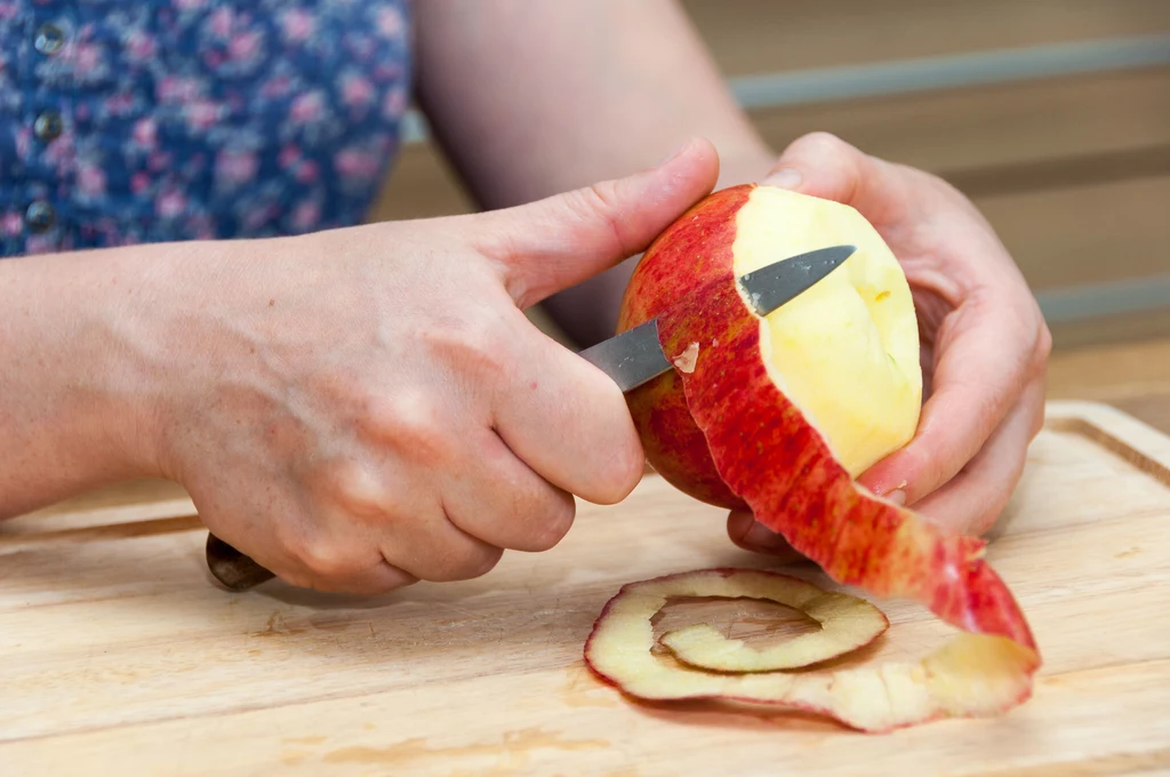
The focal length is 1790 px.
please estimate depth for the knife at (618,362)
Report lengths in centimeters. Just the number.

43.8

How long is it, the knife at (618,362)? Report lengths in centimeters. Just the number.

17.5

